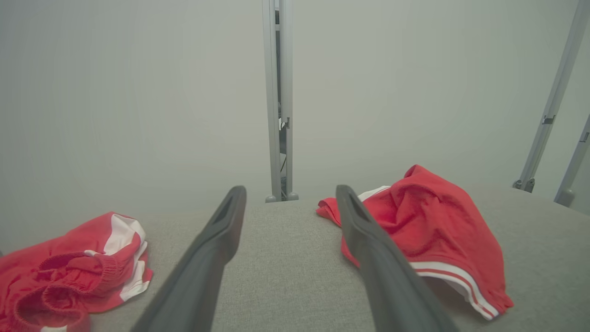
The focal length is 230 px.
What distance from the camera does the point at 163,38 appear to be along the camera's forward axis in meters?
0.55

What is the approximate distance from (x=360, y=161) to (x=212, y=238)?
0.75 meters

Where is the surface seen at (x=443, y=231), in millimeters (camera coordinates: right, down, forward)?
(149, 56, 226)

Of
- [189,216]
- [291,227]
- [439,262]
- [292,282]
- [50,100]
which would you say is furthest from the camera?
[50,100]

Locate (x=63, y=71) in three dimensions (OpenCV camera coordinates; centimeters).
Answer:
(-58.4, -26.5, 53.1)

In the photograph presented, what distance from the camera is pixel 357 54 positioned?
652mm

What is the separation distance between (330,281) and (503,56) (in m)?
0.94

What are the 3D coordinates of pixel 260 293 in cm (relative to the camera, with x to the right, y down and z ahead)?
(-4.0, 13.3, 25.3)

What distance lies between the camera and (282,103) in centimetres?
67.6

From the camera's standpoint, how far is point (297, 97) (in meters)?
0.68

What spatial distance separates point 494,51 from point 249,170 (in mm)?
878

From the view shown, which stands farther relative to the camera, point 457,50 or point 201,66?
point 457,50

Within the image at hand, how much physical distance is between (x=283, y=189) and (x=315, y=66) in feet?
1.31

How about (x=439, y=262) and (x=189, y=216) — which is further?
(x=189, y=216)

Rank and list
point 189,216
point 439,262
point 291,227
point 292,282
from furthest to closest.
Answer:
point 189,216 > point 291,227 > point 292,282 > point 439,262

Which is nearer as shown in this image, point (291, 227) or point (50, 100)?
point (291, 227)

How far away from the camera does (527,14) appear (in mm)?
663

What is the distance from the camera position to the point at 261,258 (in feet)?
0.99

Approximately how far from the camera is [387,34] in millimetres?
643

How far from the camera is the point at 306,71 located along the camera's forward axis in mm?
651

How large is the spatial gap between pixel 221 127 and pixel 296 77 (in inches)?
10.34

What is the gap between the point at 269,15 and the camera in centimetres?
58.1

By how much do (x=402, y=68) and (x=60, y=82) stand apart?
0.94 m
